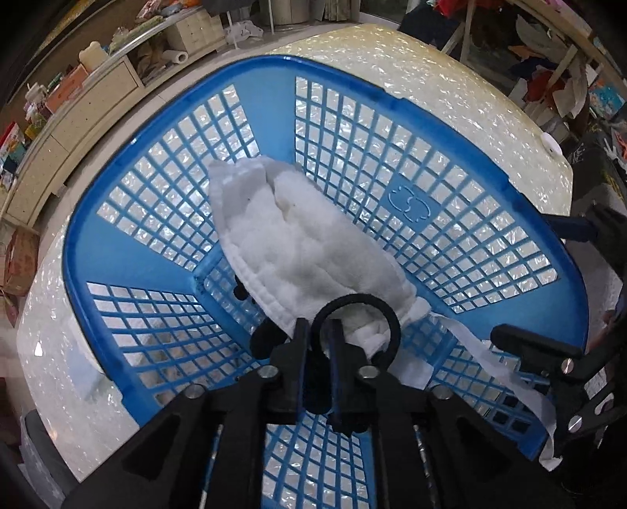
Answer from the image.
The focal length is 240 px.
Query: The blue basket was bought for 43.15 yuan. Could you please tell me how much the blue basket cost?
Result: The blue basket cost 43.15 yuan.
Query: At what distance from the camera does pixel (347, 178) appear in inches? Format: JSON
Result: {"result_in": 6.6}
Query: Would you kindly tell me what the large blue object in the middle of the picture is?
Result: It is a plastic basket.
Query: For the fluffy white cloth @ (298, 242) and pixel (394, 362), which is farther from the camera? Format: JSON
Result: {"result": "pixel (394, 362)"}
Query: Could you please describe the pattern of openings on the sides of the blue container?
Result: The sides have a grid of small, roughly rectangular openings.
Query: Camera-to-pixel (289, 168) range in inches? Format: JSON
Result: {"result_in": 6.2}
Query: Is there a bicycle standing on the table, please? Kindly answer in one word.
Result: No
Query: Next, the distance between the fluffy white cloth @ (298, 242) and pixel (289, 168). Measure in inches. Format: JSON
Result: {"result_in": 2.4}
